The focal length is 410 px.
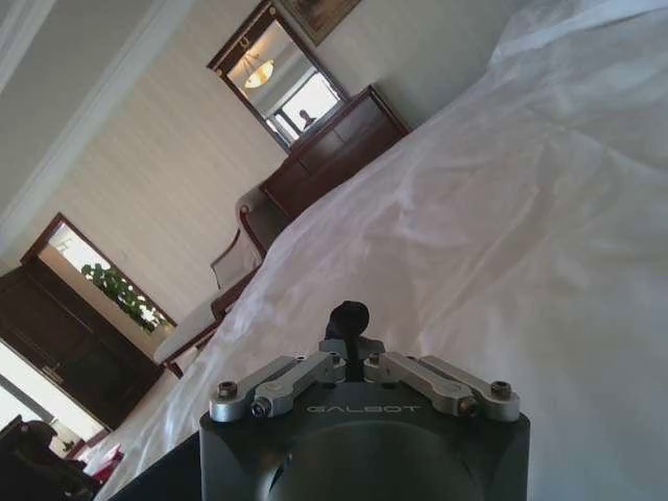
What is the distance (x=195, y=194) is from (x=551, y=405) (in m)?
4.016

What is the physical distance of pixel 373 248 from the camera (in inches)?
25.69

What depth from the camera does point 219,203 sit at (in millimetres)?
3915

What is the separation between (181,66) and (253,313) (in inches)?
129.34

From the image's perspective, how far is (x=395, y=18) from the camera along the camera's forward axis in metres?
3.044

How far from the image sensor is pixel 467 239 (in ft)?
1.570

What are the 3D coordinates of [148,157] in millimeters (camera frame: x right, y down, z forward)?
(-1707, -922, 3845)

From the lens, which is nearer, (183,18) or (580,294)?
(580,294)

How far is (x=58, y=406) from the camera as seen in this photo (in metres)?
4.374

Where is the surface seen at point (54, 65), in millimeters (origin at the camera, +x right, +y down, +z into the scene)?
(-1983, -1369, 2925)

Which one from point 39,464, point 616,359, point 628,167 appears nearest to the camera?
point 616,359

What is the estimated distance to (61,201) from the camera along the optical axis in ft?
13.837

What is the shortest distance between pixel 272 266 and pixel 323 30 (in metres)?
2.614

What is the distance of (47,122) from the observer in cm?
345.8

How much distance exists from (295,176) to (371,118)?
28.37 inches

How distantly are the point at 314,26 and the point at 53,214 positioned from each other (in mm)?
3314

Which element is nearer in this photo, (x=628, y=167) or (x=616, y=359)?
(x=616, y=359)

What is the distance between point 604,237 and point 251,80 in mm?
3513

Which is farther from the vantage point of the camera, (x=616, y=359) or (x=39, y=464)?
(x=39, y=464)

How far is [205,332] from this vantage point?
3660mm

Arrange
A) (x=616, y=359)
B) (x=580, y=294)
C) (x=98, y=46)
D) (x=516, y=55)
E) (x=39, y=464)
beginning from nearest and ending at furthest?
(x=616, y=359), (x=580, y=294), (x=516, y=55), (x=39, y=464), (x=98, y=46)

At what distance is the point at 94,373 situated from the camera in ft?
14.868

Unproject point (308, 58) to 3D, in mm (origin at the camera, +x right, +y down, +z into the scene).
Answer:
(-167, -1553, 3230)
